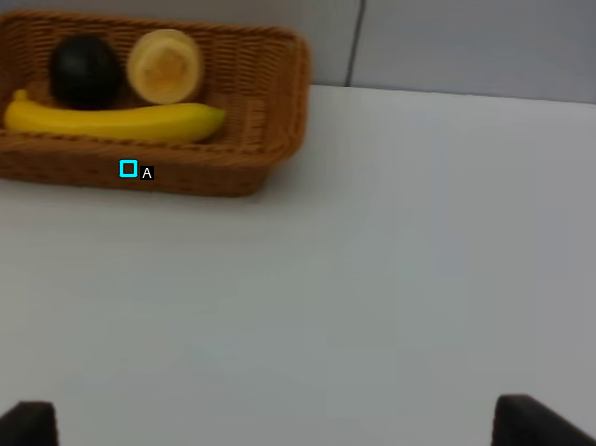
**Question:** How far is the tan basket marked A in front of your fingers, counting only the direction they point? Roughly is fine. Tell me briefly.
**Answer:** Around 41 cm forward.

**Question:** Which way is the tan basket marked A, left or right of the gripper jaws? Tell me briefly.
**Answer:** Left!

